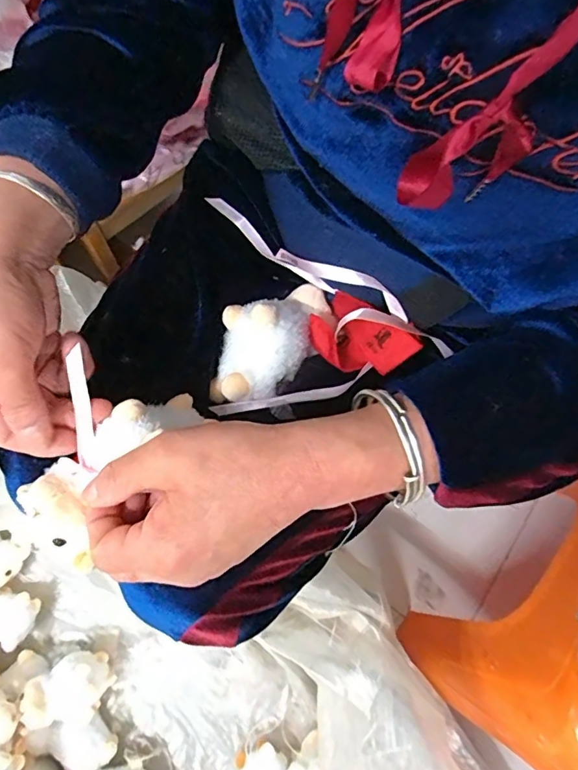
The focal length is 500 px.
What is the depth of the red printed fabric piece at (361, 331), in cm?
37.6
